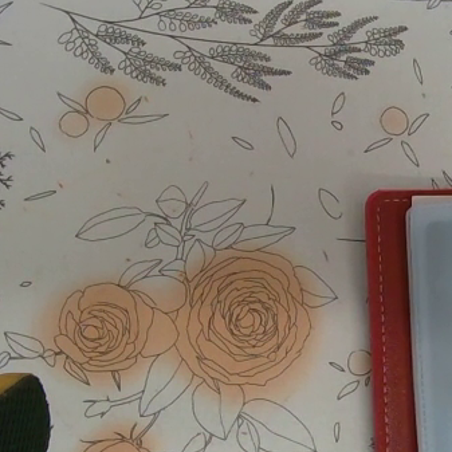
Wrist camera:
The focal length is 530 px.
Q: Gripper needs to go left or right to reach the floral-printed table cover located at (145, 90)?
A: left
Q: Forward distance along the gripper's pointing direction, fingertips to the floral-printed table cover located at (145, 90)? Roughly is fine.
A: 0.09 meters
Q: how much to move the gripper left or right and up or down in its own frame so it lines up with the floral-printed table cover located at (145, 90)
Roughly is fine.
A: 0.05 meters left, then 0.03 meters up
